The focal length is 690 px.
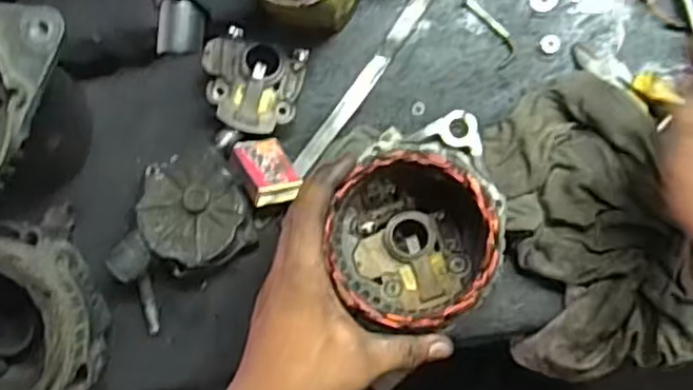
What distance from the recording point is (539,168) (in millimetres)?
498

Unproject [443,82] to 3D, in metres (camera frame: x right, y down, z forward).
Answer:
(0.078, -0.090, 0.555)

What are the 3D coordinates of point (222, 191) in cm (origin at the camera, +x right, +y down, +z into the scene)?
(-9.1, -0.3, 51.2)

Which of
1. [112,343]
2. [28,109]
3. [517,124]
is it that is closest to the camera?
[28,109]

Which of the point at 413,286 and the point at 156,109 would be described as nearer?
the point at 413,286

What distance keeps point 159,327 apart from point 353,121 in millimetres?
230

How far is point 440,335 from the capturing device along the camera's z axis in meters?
0.445

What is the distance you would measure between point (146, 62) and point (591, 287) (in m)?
0.402

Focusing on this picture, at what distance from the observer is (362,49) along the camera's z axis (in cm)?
55.5

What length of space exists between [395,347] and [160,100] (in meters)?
0.296

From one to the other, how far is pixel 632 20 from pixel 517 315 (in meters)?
0.248

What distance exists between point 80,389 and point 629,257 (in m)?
0.410

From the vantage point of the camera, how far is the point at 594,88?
49.9 centimetres

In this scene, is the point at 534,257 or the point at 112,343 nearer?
the point at 534,257

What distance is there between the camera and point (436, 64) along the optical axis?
553 millimetres

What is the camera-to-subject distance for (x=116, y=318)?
1.864ft

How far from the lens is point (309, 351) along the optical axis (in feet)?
1.378

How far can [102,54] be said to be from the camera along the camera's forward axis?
57.3cm

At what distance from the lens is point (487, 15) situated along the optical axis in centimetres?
54.5

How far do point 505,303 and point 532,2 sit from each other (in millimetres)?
237

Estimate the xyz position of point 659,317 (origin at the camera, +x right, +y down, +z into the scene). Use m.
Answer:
(0.232, 0.091, 0.512)

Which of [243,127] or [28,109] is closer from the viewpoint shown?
[28,109]

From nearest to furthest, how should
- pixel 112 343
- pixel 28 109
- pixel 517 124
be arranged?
pixel 28 109 < pixel 517 124 < pixel 112 343
